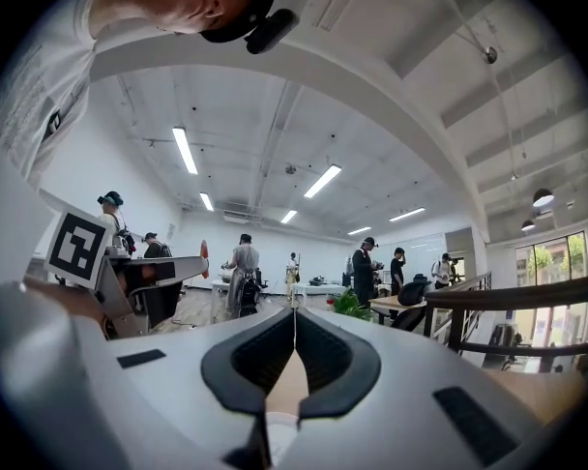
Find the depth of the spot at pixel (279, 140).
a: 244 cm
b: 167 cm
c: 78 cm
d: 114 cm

a

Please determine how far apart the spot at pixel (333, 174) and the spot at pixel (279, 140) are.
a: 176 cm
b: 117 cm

b

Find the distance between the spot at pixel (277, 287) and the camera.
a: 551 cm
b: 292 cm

a

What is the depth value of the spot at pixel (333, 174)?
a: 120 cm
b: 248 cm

b

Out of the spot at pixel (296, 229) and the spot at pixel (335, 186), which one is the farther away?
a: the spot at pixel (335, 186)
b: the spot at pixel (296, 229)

b

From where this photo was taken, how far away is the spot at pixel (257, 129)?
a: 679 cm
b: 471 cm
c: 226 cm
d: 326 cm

c

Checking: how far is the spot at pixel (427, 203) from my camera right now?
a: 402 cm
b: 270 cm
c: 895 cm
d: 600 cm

a

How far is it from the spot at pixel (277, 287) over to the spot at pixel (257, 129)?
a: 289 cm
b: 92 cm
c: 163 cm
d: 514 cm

d

